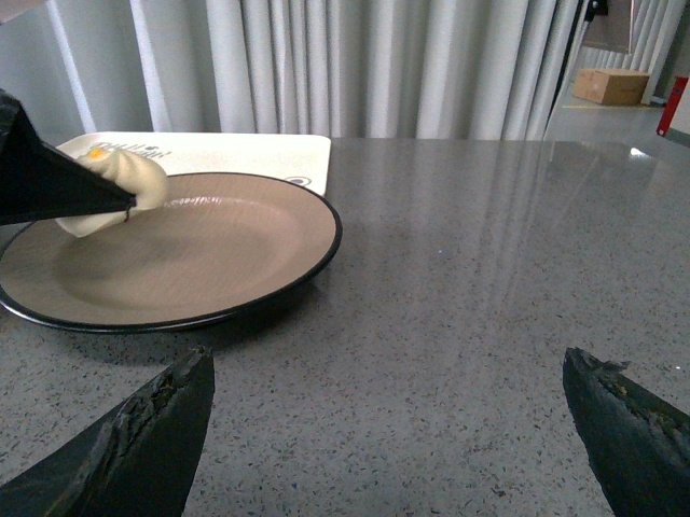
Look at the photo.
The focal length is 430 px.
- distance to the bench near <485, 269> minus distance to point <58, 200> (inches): 4.4
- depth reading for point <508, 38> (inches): 25.6
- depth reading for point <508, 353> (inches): 10.6
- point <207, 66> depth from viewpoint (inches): 27.0
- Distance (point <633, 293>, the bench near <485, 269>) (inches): 4.4
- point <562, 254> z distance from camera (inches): 15.1
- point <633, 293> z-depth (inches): 13.0
